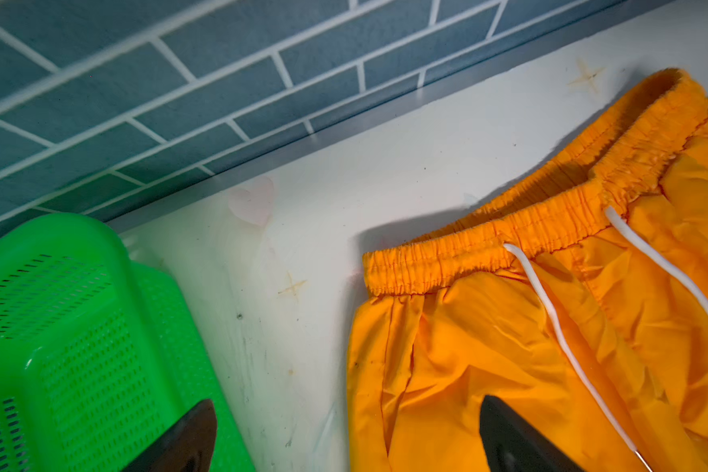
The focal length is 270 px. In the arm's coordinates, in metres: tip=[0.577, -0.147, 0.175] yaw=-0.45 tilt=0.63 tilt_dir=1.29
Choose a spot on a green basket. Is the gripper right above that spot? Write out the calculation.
Green basket: at (93, 369)
Where the gripper would land: (364, 342)
Gap right in the image ≈ -0.284 m
Gap up in the image ≈ -0.029 m
Image right, in the arm's axes = (cos(yaw), sin(yaw)) = (cos(-0.45), sin(-0.45)) = (0.900, -0.435)
Image up, in the arm's axes = (-sin(yaw), cos(yaw)) = (0.435, 0.900)
Move = gap right × image right + gap up × image up = -0.284 × (0.900, -0.435) + (-0.029) × (0.435, 0.900) = (-0.268, 0.097) m
New position = tip + move = (0.577, -0.147) + (-0.268, 0.097) = (0.309, -0.050) m
Distance to move = √((-0.268)² + 0.097²) = 0.285 m
Lined up (within 0.02 m)? 0.285 ≥ 0.02, so no
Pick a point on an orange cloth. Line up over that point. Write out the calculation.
Orange cloth: at (454, 335)
Where the gripper would land: (364, 342)
Gap right in the image ≈ 0.071 m
Gap up in the image ≈ 0.008 m
Image right, in the arm's axes = (cos(yaw), sin(yaw)) = (cos(-0.45), sin(-0.45)) = (0.900, -0.435)
Image up, in the arm's axes = (-sin(yaw), cos(yaw)) = (0.435, 0.900)
Move = gap right × image right + gap up × image up = 0.071 × (0.900, -0.435) + 0.008 × (0.435, 0.900) = (0.067, -0.024) m
New position = tip + move = (0.577, -0.147) + (0.067, -0.024) = (0.644, -0.171) m
Distance to move = √(0.067² + (-0.024)²) = 0.071 m
Lined up before moving (within 0.02 m)? 0.071 ≥ 0.02, so no
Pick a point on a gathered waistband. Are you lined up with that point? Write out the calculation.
Gathered waistband: at (609, 166)
Where the gripper would land: (364, 342)
Gap right in the image ≈ 0.202 m
Gap up in the image ≈ 0.132 m
Image right, in the arm's axes = (cos(yaw), sin(yaw)) = (cos(-0.45), sin(-0.45)) = (0.900, -0.435)
Image up, in the arm's axes = (-sin(yaw), cos(yaw)) = (0.435, 0.900)
Move = gap right × image right + gap up × image up = 0.202 × (0.900, -0.435) + 0.132 × (0.435, 0.900) = (0.239, 0.031) m
New position = tip + move = (0.577, -0.147) + (0.239, 0.031) = (0.816, -0.116) m
Distance to move = √(0.239² + 0.031²) = 0.241 m
Lined up (within 0.02 m)? 0.241 ≥ 0.02, so no
